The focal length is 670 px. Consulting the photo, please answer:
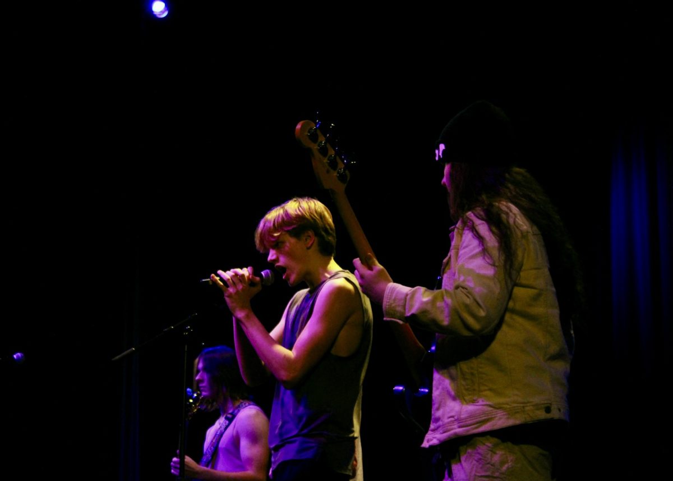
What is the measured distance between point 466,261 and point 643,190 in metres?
2.93

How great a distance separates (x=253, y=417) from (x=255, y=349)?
5.23 ft

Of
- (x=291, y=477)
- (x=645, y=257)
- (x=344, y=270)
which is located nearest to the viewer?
(x=291, y=477)

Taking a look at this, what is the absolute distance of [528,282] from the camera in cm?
196

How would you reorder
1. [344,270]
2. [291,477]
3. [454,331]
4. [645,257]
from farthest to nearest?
[645,257] > [344,270] > [291,477] > [454,331]

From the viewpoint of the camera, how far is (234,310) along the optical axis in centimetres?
269

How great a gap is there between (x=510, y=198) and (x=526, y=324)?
40 centimetres

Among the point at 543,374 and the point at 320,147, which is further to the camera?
the point at 320,147

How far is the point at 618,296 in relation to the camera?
14.1ft

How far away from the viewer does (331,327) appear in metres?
2.61

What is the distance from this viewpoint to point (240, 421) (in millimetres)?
4125

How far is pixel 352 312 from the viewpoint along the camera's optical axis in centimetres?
270

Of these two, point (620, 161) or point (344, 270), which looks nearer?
point (344, 270)

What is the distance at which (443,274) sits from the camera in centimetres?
214

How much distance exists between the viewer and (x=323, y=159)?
276 centimetres

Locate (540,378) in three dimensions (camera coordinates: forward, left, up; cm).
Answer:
(188, -57, -38)

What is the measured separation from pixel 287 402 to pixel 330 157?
1004 millimetres

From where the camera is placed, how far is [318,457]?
2436 millimetres

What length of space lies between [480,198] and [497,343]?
1.49ft

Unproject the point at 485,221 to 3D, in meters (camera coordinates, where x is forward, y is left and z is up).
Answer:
(1.99, -0.44, 0.05)

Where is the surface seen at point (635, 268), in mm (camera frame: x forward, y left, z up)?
(4312, -1913, -176)

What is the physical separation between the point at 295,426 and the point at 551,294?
1.10m

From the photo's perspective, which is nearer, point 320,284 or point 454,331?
point 454,331
